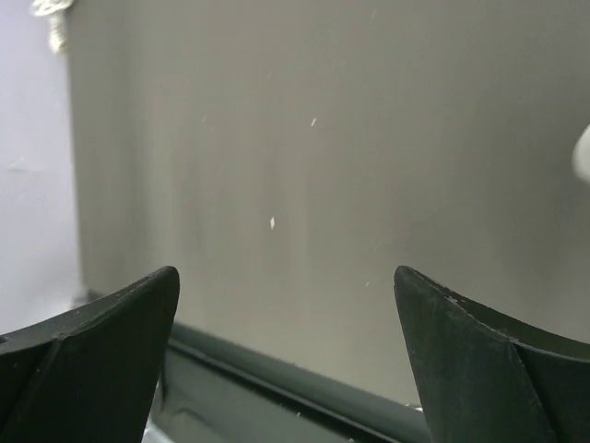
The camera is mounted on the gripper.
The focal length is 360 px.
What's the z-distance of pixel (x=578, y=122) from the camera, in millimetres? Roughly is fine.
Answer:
166 millimetres
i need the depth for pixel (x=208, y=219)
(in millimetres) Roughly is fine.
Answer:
368 millimetres
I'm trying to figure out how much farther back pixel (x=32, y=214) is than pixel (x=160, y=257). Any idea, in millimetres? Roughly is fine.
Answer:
247 millimetres
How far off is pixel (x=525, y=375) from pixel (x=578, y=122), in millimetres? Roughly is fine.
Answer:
153 millimetres
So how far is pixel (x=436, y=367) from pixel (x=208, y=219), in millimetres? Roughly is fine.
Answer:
295 millimetres
